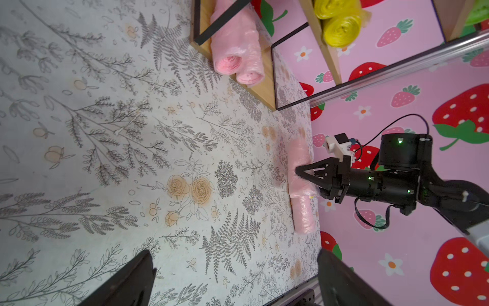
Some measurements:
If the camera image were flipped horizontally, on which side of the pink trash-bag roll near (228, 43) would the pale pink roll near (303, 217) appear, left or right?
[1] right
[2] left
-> [2] left
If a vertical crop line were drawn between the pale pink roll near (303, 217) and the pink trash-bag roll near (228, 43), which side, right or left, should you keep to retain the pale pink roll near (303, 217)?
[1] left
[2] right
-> [2] right
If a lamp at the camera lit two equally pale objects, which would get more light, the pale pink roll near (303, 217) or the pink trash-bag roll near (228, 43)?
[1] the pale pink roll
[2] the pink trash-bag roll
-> [2] the pink trash-bag roll
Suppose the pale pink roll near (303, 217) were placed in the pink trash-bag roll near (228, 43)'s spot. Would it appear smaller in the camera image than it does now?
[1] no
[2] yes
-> [1] no
